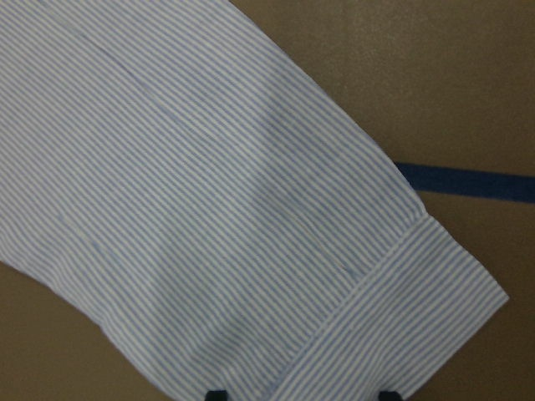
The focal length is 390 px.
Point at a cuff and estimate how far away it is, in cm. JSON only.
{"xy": [428, 296], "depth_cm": 14.6}
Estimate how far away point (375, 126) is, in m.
0.156
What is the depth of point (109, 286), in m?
0.162
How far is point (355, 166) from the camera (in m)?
0.152
